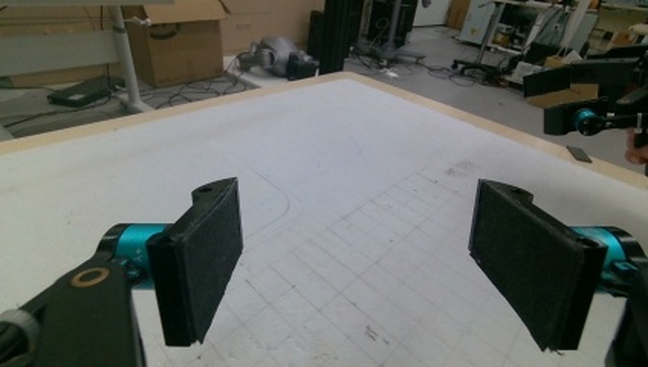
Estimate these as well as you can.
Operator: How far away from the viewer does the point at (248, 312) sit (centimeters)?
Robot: 19.9 centimeters
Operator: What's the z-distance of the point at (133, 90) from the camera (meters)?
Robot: 1.752 meters
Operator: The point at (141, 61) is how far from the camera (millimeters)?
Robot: 2160 millimeters
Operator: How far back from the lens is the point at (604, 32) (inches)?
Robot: 129.9 inches
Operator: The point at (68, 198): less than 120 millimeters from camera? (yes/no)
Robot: No
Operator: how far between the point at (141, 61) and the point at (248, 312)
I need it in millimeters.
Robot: 2438 millimeters
